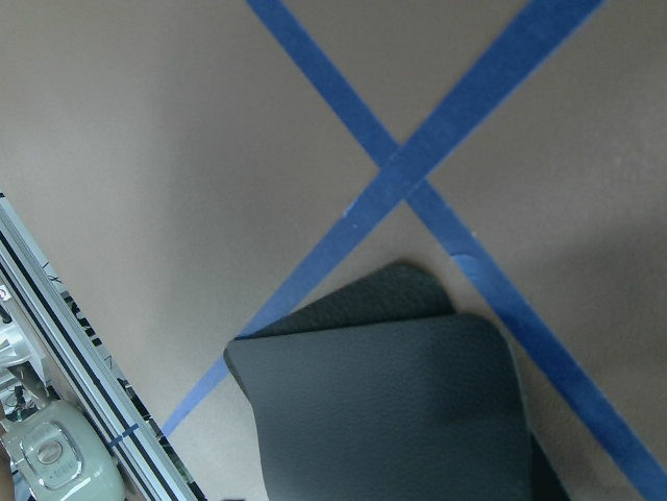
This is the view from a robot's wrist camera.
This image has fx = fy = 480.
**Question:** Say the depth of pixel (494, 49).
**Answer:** 0.100 meters or so.

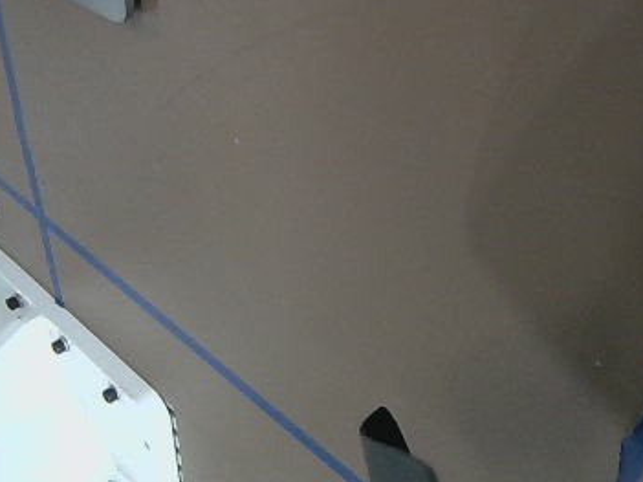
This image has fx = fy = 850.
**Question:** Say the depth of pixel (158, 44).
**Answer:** 0.363 meters or so.

